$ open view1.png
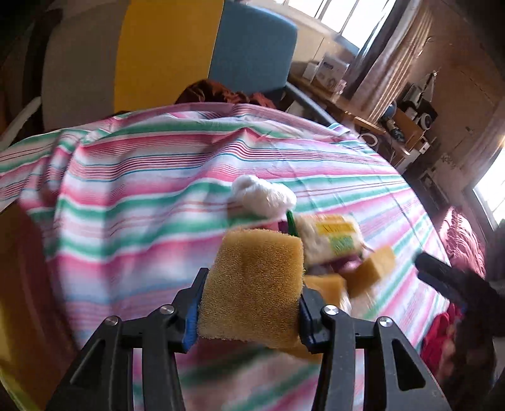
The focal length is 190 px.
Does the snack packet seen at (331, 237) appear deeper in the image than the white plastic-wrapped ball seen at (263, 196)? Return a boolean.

false

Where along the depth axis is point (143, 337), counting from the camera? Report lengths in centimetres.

Close to 5.6 cm.

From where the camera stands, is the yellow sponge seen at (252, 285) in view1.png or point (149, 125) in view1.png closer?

The yellow sponge seen at (252, 285) in view1.png is closer.

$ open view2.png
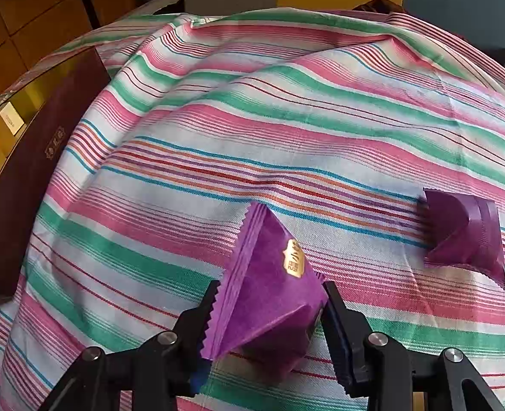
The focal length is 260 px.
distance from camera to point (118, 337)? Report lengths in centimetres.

It's roughly 11.3 cm from the lens.

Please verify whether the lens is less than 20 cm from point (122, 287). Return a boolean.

true

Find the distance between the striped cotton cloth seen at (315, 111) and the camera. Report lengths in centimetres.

It's roughly 18.9 cm from the lens.

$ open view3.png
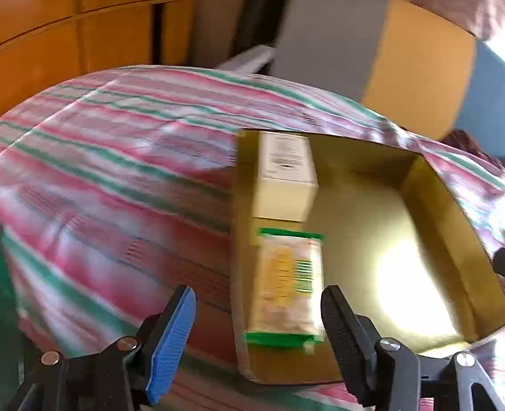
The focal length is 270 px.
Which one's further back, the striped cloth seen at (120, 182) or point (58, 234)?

That would be the striped cloth seen at (120, 182).

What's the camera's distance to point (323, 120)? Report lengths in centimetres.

The depth is 47.4 cm.

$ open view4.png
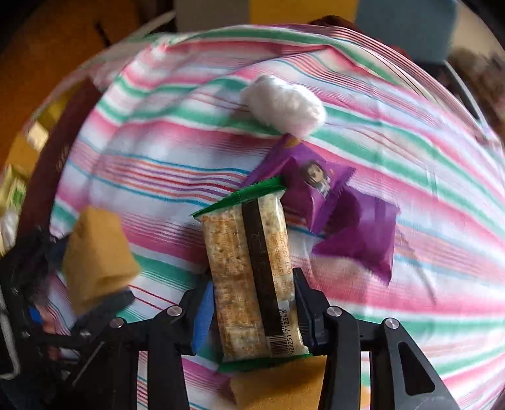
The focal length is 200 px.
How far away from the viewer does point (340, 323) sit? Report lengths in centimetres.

Depth: 6.4 cm.

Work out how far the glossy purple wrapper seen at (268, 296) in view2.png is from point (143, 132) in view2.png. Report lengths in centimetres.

Looks like 16.3 cm.

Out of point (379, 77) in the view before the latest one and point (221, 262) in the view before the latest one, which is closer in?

Point (221, 262) in the view before the latest one is nearer the lens.

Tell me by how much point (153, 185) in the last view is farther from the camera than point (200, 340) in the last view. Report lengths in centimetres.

by 9.0 cm

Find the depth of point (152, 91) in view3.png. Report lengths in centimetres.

Estimated at 49.3 cm.

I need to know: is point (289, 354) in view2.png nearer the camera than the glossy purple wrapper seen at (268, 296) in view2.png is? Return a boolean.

false

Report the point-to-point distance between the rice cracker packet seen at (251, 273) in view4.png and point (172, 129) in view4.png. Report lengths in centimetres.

Looks like 15.5 cm.

